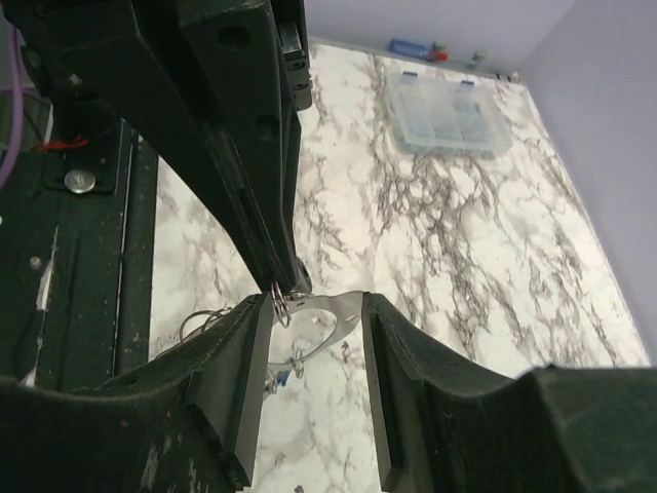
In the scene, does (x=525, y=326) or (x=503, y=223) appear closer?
(x=525, y=326)

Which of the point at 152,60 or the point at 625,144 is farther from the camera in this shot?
the point at 625,144

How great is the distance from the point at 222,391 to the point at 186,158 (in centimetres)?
7.6

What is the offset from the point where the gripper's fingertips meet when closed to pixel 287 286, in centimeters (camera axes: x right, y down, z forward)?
(-1.3, -0.4, 2.4)

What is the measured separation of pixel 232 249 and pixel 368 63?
43.7cm

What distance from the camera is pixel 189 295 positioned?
432 millimetres

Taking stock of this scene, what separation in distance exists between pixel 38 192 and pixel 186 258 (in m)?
0.169

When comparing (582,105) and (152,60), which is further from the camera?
(582,105)

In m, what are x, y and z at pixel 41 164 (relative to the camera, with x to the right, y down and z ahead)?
(-0.320, -0.093, 0.438)

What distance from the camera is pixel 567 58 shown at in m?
0.766

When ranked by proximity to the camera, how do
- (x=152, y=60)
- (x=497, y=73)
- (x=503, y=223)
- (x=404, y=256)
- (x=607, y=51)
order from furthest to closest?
(x=497, y=73), (x=607, y=51), (x=503, y=223), (x=404, y=256), (x=152, y=60)

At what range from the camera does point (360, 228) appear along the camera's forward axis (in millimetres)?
542

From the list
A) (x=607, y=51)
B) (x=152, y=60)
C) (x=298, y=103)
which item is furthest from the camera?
(x=607, y=51)

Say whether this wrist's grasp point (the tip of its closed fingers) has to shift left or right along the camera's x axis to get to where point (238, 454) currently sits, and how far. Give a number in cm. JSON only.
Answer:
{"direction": "left", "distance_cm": 1.8}

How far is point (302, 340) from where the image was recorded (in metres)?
0.450

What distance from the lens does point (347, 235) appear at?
1.740 ft

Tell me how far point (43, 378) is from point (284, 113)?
13.99 inches

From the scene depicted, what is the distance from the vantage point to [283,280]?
17.1cm

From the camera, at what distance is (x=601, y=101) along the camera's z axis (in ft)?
2.307

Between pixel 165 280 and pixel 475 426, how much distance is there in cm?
43.1

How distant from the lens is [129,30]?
0.091m

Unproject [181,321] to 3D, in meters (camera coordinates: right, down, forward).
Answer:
(-0.157, 0.075, 0.418)

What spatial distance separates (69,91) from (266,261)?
0.356m

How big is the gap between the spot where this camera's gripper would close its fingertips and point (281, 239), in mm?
29

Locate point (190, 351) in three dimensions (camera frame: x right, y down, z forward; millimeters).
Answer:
(-31, 23, 89)

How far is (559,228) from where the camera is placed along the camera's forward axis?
0.675m

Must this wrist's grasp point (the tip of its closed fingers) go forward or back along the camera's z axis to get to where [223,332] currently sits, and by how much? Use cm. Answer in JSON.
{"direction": "back", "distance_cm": 4.8}
